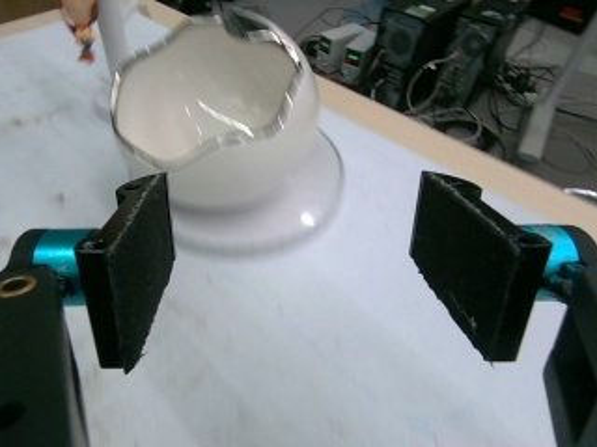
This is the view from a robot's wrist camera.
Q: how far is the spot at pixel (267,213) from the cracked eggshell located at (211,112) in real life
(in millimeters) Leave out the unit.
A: 91
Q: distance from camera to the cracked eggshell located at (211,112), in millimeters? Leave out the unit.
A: 303
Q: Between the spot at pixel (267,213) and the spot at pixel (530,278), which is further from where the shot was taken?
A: spot at pixel (267,213)
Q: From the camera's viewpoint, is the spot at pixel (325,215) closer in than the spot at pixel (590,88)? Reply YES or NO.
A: YES.
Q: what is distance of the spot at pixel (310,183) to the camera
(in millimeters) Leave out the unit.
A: 308
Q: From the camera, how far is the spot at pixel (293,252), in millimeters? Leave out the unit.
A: 279
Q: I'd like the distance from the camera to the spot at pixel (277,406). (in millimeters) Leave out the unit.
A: 209
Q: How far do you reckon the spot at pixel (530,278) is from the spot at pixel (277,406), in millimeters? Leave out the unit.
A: 164
